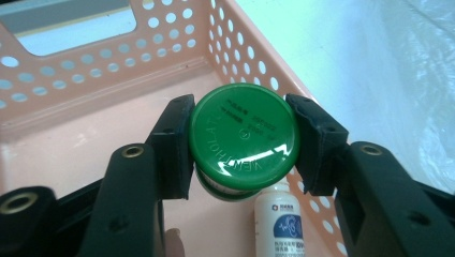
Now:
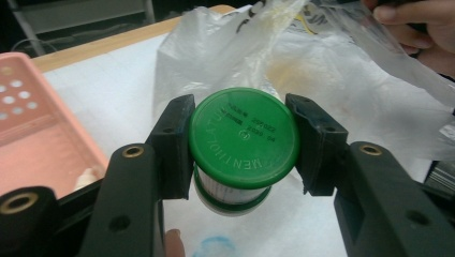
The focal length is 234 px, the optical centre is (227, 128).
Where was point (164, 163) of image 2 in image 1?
on the gripper
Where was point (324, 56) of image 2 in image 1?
out of view
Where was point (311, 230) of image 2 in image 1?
out of view
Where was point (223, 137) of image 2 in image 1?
moved
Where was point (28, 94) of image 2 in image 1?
[193, 29]
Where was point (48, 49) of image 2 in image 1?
out of view
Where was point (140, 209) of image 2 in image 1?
on the gripper
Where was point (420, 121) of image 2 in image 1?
out of view
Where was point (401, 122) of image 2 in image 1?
out of view
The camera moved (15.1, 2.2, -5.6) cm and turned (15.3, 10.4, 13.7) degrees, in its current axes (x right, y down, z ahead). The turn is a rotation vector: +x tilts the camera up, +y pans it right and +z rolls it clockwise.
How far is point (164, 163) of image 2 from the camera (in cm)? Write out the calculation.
Match in image 1: it moves with the camera, so can't triangulate
Depth ≈ 6.5 cm
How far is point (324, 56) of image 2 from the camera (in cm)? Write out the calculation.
Match in image 1: out of view, so can't triangulate
Depth ≈ 43.1 cm
